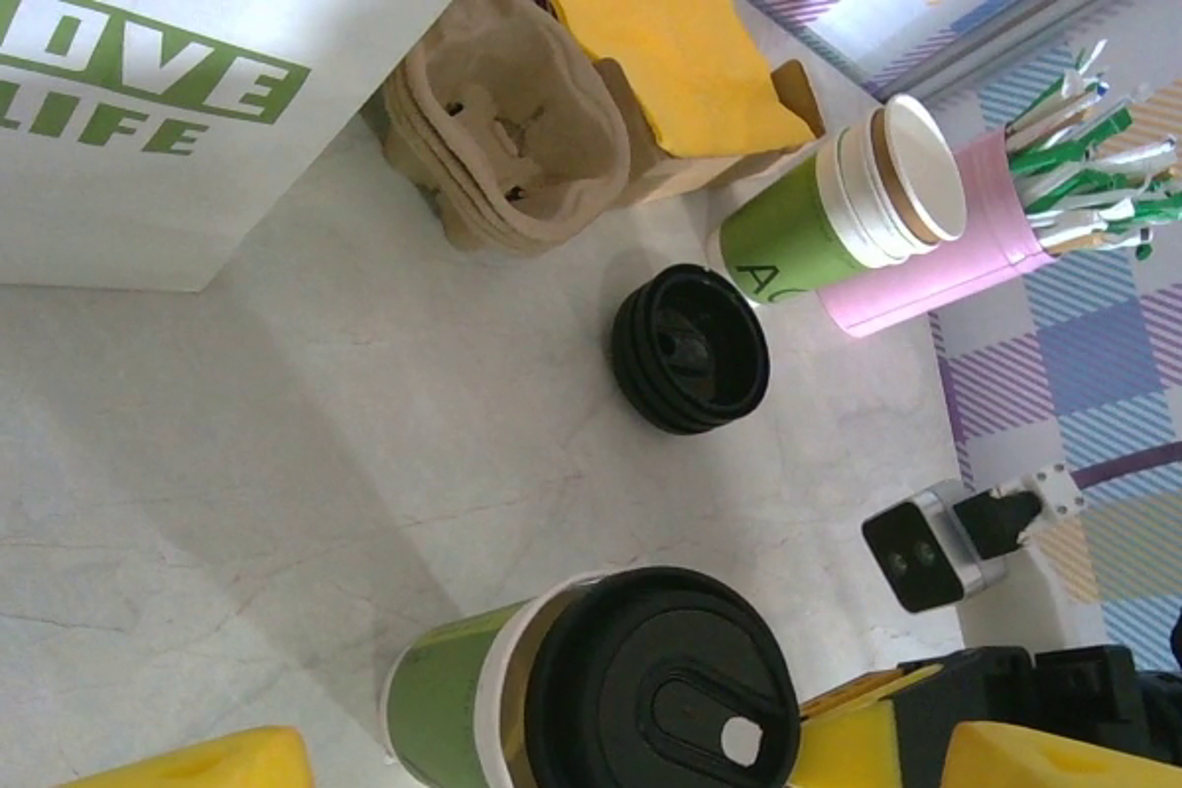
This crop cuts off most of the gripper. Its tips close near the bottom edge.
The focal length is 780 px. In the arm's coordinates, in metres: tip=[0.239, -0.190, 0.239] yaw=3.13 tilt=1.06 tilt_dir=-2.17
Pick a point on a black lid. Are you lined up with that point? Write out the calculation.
Black lid: at (660, 720)
Spot straight below the gripper: (131, 770)
Error right in the image ≈ 0.094 m
Error up in the image ≈ 0.012 m
Image right, in the arm's axes = (cos(yaw), sin(yaw)) = (cos(3.13), sin(3.13)) = (-1.000, 0.012)
Image up, in the arm's axes = (-sin(yaw), cos(yaw)) = (-0.012, -1.000)
Move = error right × image right + error up × image up = 0.094 × (-1.000, 0.012) + 0.012 × (-0.012, -1.000) = (-0.094, -0.011) m
Goal = tip + move = (0.239, -0.190) + (-0.094, -0.011) = (0.145, -0.201) m
Length of the move = √((-0.094)² + (-0.011)²) = 0.095 m
Lined up (within 0.02 m)? 0.095 ≥ 0.02, so no
